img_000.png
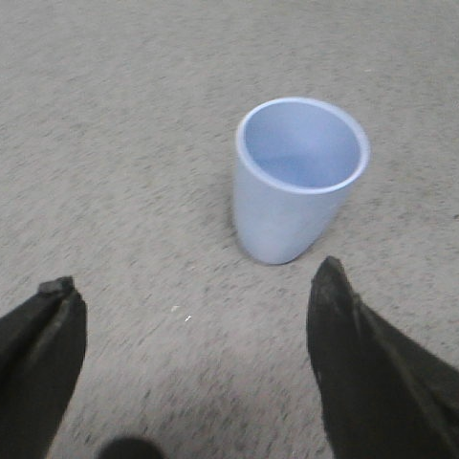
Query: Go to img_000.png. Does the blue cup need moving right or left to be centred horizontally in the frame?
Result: Left
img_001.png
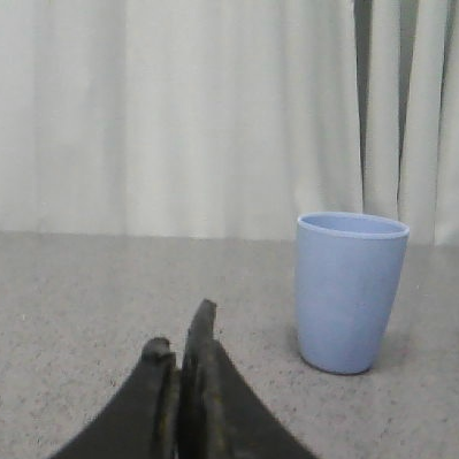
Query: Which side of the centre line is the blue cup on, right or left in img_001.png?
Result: Right
